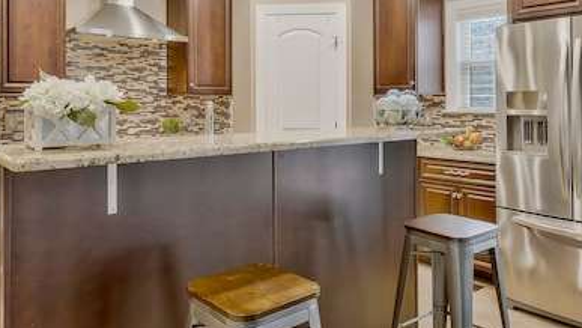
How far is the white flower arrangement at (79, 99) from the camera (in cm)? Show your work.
Opposite edges: (27, 86), (138, 111)
Actual size ≈ 36.9 cm
Size in the image = √((138 − 27)² + (111 − 86)²) = 114 px
Focal length ≈ 500 px
Distance = focal length × actual size / size in the image = 500 × 36.9 / 114 = 161.8 cm
